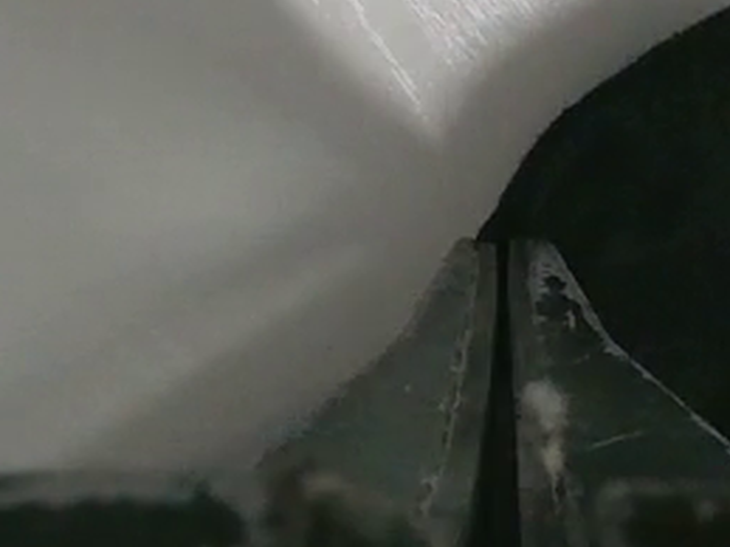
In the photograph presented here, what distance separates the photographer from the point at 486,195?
0.159 metres

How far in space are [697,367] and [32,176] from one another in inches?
3.68

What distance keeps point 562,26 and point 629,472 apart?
83 mm

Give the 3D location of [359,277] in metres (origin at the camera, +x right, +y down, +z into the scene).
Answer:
(0.000, 0.000, 0.163)

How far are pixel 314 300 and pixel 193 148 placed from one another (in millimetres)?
27

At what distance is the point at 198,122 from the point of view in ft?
0.492

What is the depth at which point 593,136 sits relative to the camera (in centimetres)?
15.5

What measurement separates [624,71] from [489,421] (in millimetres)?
73

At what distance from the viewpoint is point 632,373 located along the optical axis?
100 mm

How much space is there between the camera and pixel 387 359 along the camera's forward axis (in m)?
0.105

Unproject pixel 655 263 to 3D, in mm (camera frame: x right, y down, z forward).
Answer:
(40, -1, 164)

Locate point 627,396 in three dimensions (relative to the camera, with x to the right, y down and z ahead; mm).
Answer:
(21, 10, 95)

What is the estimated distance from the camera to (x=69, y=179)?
151 mm

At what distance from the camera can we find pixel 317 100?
0.494ft

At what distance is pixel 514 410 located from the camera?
0.311 ft

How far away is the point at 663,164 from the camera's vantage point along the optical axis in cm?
15.8

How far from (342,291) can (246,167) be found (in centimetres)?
2.2

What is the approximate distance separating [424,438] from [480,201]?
7.6cm
